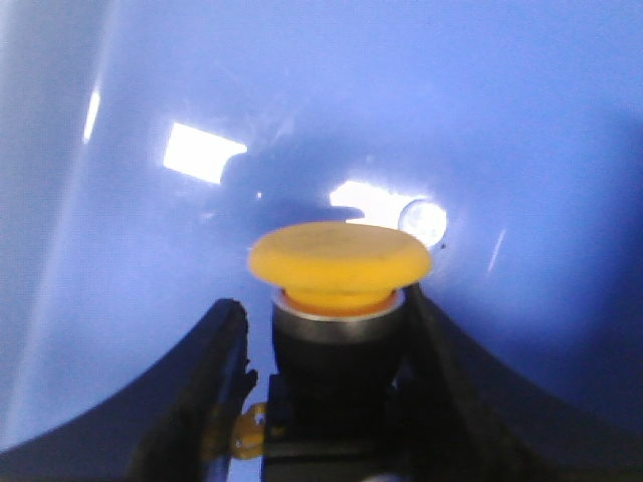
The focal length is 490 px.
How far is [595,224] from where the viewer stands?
0.160 metres

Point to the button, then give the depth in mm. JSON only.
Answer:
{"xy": [341, 263], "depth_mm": 103}

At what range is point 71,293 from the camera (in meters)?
0.157

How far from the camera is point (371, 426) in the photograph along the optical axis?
0.106 meters

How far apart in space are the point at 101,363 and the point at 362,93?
4.73 inches

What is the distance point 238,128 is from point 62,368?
95 mm

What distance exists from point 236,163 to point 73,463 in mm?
108

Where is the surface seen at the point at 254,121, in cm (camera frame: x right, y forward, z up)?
(-2.1, 15.6, 3.1)

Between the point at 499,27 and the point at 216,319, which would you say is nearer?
the point at 216,319

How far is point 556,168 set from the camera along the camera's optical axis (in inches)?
6.27

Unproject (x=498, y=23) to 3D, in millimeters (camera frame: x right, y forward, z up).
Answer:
(55, 156, 61)

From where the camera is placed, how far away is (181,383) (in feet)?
0.269

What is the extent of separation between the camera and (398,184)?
160 millimetres

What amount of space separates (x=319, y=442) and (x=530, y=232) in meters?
0.099

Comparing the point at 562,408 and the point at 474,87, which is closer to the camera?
the point at 562,408

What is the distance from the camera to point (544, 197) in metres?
0.160

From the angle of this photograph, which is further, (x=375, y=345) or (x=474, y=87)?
(x=474, y=87)

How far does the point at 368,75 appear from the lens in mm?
156
